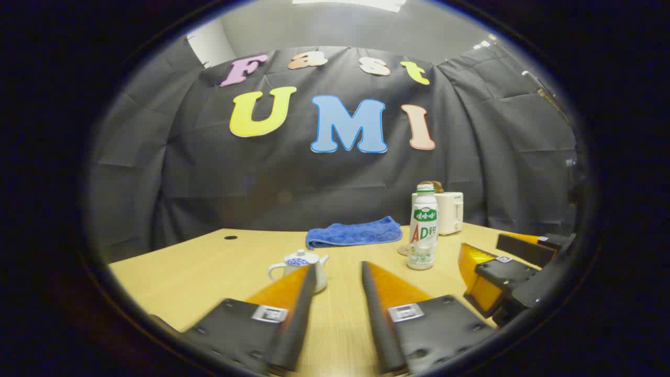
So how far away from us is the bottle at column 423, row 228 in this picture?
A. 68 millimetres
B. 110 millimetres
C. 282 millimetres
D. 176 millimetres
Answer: C
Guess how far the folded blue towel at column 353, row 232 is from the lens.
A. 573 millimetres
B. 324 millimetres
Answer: A
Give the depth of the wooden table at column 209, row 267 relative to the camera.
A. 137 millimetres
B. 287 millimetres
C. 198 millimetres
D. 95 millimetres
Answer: B
